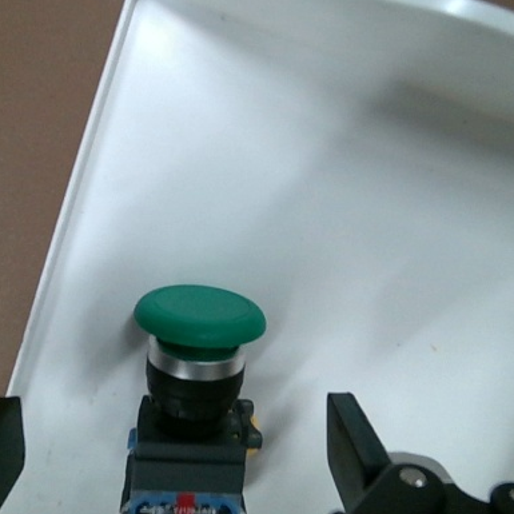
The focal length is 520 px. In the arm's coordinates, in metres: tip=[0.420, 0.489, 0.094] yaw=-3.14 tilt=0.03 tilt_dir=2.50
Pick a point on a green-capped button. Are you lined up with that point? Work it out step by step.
Green-capped button: at (200, 317)
Where the gripper would land: (176, 375)
Error right in the picture: about 0.009 m
Error up in the picture: about 0.020 m
Picture right, in the arm's axes = (cos(yaw), sin(yaw)) = (cos(-3.14), sin(-3.14)) = (-1.000, -0.002)
Picture up, in the arm's axes = (-sin(yaw), cos(yaw)) = (0.002, -1.000)
Move = error right * picture right + error up * picture up = 0.009 * (-1.000, -0.002) + 0.020 * (0.002, -1.000) = (-0.009, -0.020) m
Goal = tip + move = (0.420, 0.489) + (-0.009, -0.020) = (0.411, 0.469) m
Length of the move = sqrt((-0.009)^2 + (-0.020)^2) = 0.022 m
Lined up (within 0.02 m)? 0.022 >= 0.02, so no
